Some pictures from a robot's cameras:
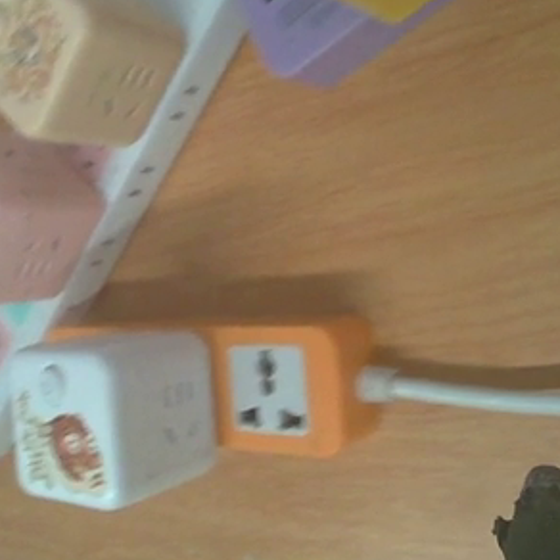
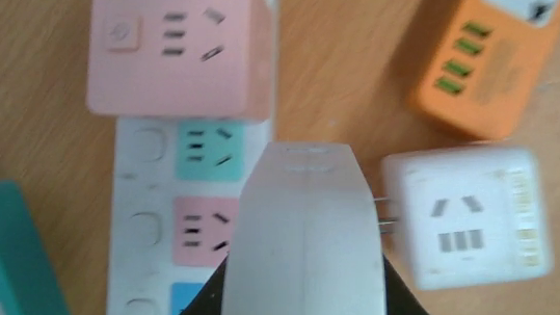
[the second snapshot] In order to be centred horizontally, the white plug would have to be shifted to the left.
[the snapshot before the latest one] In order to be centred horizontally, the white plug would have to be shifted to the right.
